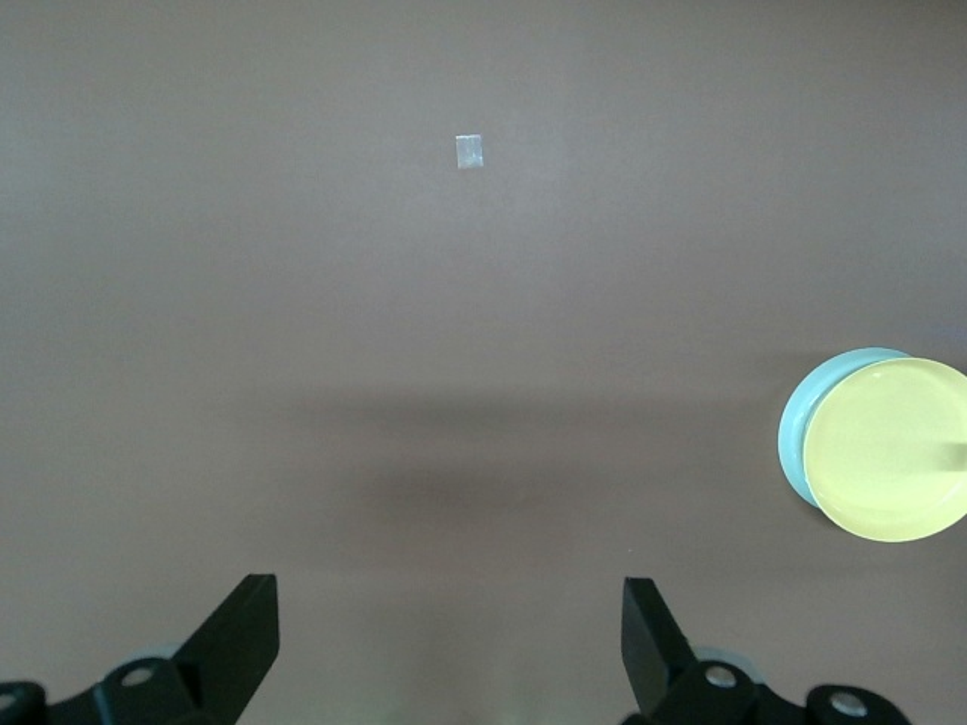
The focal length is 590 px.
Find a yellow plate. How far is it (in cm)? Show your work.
Location: (884, 449)
Endpoints: (885, 361), (885, 539)
Apparent size = 539 - 361 = 178 px
True size ≈ 18.5 cm
Depth = focal length · true size / apparent size = 590 · 18.5 / 178 = 61.3 cm
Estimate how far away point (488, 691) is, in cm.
65.2
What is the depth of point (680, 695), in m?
0.100
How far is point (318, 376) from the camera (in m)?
0.591
